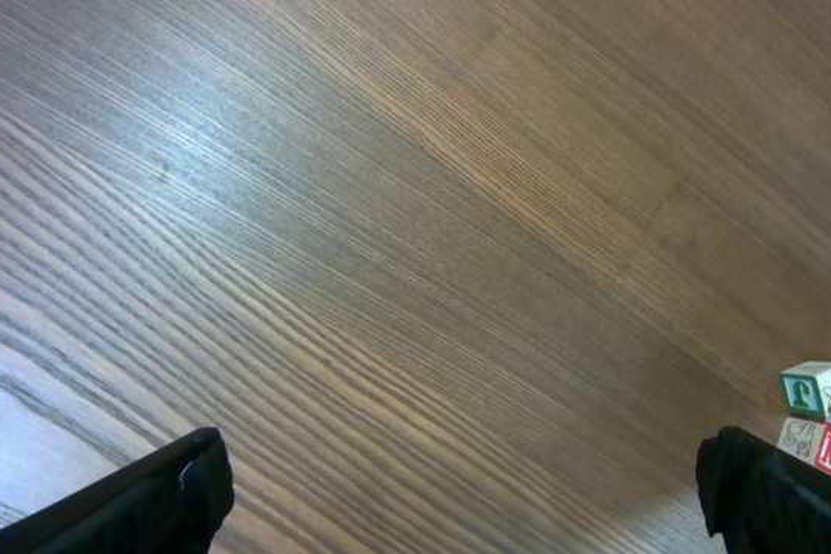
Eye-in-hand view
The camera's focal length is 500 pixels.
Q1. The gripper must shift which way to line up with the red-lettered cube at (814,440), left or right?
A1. right

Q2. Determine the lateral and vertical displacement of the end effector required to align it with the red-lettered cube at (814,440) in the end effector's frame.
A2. 9.3 inches to the right, then 7.0 inches down

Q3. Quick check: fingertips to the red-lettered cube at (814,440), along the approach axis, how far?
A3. 7.3 inches

